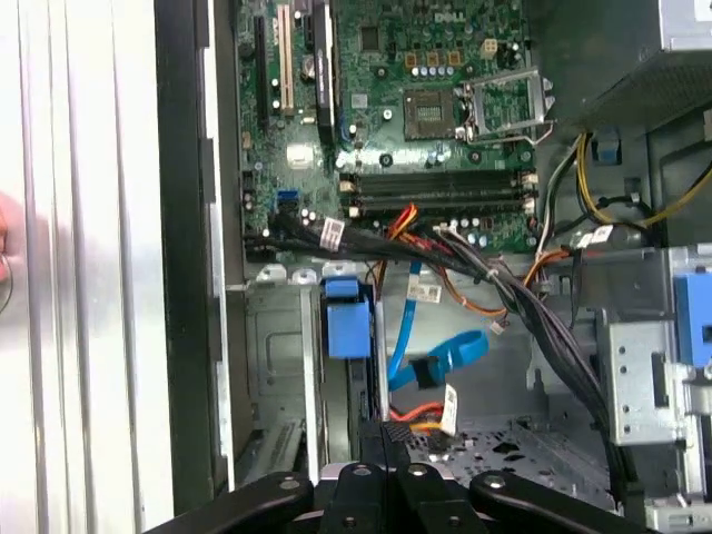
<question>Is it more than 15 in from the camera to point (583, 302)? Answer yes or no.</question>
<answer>no</answer>
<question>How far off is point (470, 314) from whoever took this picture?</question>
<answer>approx. 38.2 cm</answer>
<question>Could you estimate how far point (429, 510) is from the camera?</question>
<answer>approx. 9.8 cm</answer>
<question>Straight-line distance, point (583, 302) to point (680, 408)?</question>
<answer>approx. 9.8 cm</answer>
